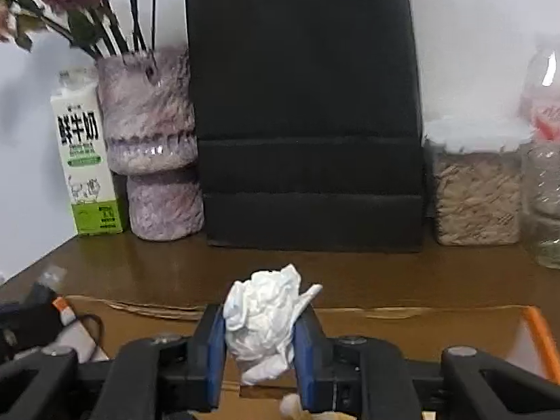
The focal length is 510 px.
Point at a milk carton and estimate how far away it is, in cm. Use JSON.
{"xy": [85, 157], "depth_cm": 67.7}
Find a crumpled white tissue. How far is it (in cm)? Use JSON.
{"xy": [267, 317], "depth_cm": 14.3}
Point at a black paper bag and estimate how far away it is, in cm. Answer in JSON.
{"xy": [305, 113], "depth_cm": 54.2}
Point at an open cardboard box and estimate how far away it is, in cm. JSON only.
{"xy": [539, 338], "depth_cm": 24.8}
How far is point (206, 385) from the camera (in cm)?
9.3
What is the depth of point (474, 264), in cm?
49.4
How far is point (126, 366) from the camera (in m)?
0.085
